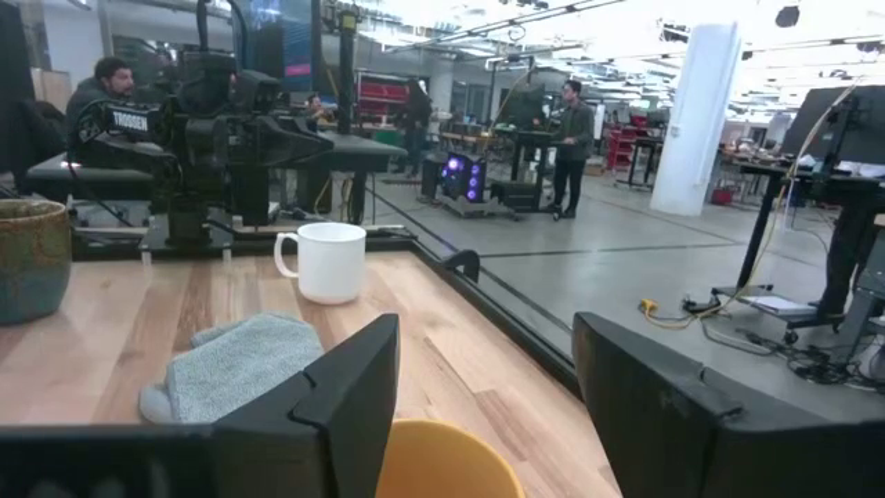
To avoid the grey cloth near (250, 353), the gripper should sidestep right.
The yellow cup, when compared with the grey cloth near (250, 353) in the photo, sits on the right.
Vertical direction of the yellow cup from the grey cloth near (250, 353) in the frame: down
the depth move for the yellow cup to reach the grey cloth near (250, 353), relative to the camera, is farther
